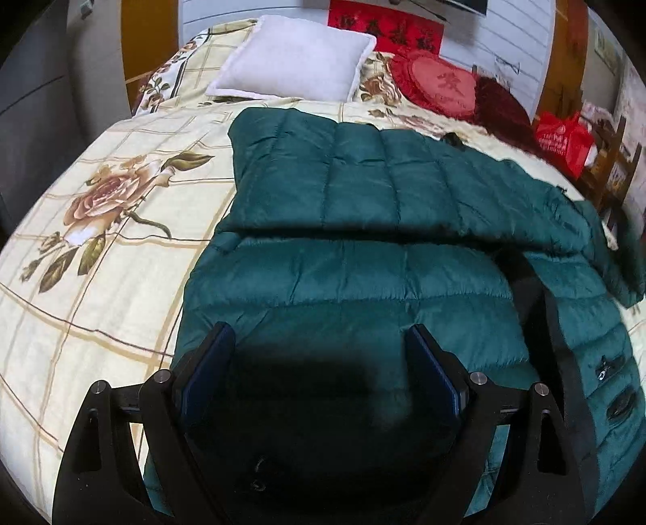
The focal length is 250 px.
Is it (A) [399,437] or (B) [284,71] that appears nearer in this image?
(A) [399,437]

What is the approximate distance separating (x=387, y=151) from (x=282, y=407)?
8.08 inches

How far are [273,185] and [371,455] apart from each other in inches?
6.31

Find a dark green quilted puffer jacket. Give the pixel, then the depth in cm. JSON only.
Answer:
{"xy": [363, 210], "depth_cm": 14.8}

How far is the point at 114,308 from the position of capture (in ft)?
0.45

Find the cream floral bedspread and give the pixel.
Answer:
[101, 225]

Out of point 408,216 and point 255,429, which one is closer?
point 255,429

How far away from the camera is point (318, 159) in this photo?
0.586 feet

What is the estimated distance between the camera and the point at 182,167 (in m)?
0.27

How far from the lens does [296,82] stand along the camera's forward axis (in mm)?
511

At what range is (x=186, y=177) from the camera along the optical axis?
250 millimetres

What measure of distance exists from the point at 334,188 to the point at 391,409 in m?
0.13

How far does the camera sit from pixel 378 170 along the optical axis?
0.574 feet

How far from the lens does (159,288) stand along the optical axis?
0.15 metres

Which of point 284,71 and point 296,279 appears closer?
point 296,279

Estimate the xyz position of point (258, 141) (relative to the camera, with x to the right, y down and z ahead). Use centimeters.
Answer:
(-5.1, -10.3, 18.7)

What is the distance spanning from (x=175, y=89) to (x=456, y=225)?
851 millimetres

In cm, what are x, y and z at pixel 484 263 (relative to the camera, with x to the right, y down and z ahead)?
(12.1, 0.0, 15.4)

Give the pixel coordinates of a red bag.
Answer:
(565, 137)

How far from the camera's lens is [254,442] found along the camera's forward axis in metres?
0.08

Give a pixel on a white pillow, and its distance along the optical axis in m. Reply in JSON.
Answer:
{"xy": [294, 60], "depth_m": 0.491}
